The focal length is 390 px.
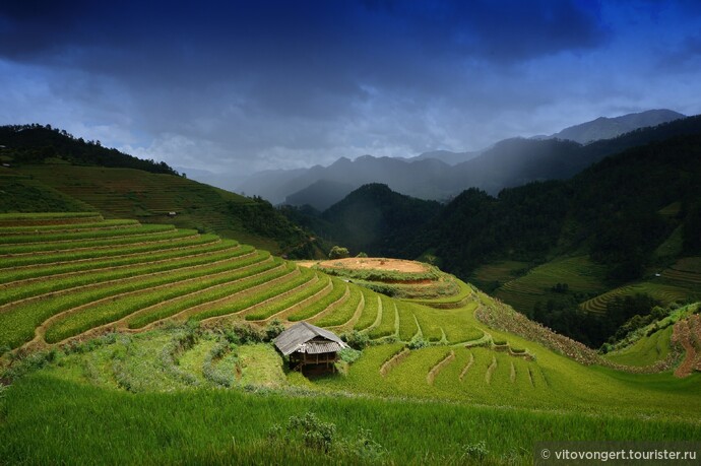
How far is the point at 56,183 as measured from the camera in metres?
74.4

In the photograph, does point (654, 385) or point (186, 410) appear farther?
point (654, 385)

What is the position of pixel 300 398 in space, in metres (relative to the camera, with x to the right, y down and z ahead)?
(-1.11, 3.65, 8.54)

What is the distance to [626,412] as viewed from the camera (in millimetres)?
14867

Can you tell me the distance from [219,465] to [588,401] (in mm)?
20784

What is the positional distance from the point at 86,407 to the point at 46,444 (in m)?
2.20

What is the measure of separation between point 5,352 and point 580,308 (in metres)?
79.8

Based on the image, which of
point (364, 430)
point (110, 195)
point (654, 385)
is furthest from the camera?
point (110, 195)

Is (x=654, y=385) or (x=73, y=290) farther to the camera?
(x=654, y=385)

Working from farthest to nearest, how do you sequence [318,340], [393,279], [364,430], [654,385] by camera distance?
[393,279] > [654,385] > [318,340] > [364,430]

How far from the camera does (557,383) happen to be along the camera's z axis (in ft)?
76.2

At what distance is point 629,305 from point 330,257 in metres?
51.5

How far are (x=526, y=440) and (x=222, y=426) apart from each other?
16.8 feet

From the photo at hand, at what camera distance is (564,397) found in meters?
19.8

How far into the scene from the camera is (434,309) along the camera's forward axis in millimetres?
39906

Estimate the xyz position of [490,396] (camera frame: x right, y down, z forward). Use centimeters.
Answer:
(636, 745, 1764)

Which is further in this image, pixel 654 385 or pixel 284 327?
pixel 654 385

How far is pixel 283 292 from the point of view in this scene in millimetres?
27719

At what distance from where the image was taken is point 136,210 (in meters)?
75.5

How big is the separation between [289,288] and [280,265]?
6201 mm

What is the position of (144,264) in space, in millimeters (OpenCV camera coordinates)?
(-14155, 2167, 26641)

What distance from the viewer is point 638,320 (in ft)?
180

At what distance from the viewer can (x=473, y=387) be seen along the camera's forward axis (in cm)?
1911
